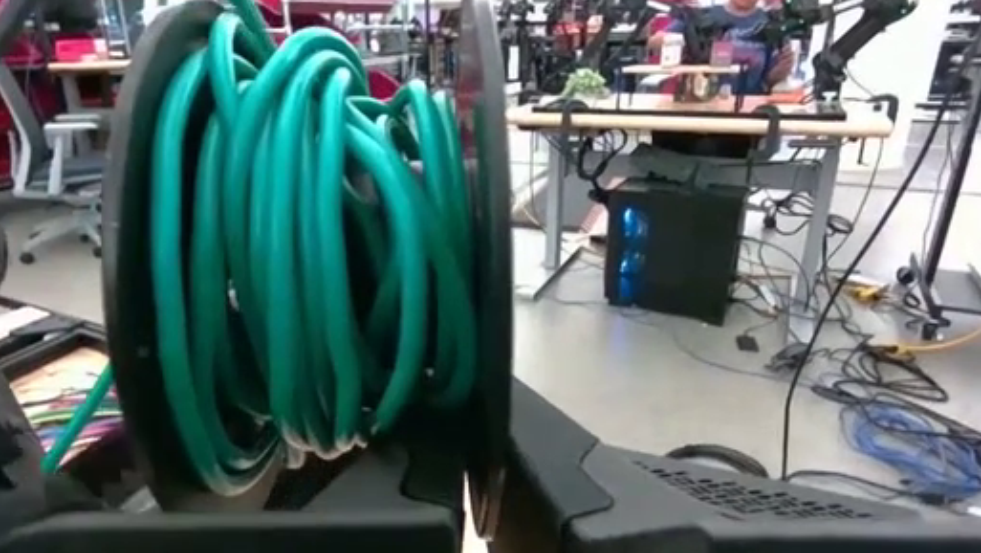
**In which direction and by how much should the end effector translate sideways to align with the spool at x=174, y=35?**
Should be 1.8 in to the left.

